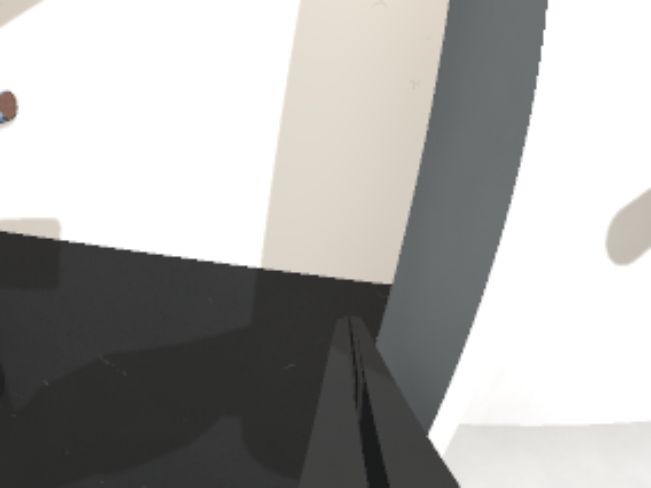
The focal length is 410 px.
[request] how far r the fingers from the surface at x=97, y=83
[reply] Roughly 14.4 cm.
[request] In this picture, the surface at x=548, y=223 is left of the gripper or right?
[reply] Right.
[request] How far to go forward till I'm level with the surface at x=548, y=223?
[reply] Roughly 1.9 cm.
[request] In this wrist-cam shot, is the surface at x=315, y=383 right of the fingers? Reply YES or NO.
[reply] NO.
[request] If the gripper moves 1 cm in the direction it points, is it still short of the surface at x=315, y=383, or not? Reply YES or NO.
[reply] YES.
